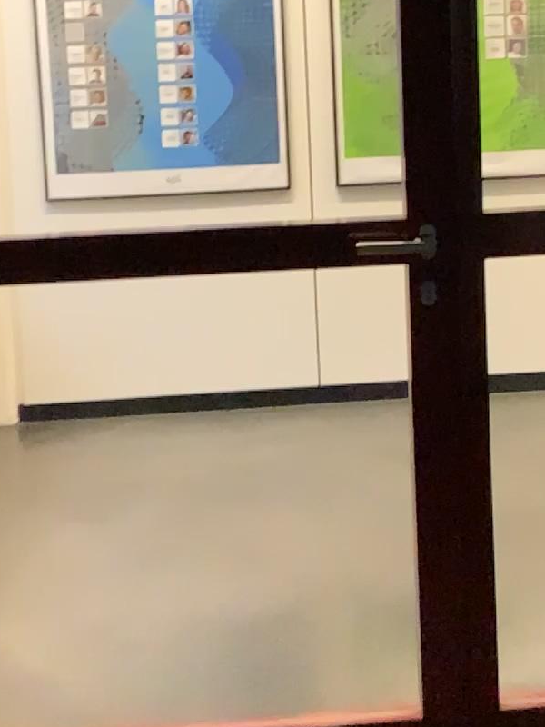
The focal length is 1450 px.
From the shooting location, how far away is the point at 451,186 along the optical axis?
274 centimetres

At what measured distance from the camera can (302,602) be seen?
3.80 metres

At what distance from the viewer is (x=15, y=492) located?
15.7 ft

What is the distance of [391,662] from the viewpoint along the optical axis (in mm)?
3458

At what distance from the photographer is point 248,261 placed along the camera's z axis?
2791 millimetres

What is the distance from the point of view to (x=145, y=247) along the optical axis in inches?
110

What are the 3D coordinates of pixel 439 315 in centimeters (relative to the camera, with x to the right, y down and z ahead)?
(32, -9, 281)

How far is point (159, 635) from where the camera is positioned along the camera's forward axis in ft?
11.9

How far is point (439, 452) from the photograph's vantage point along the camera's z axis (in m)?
2.86

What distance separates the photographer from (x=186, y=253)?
110 inches
